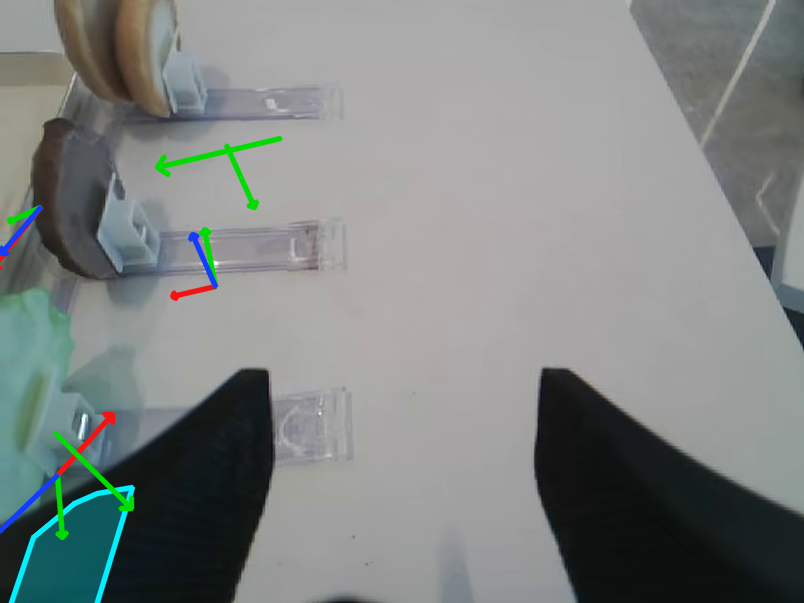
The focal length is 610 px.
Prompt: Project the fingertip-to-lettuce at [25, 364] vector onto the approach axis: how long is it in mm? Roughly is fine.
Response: 145 mm

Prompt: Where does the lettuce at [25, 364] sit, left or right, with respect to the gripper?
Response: Left

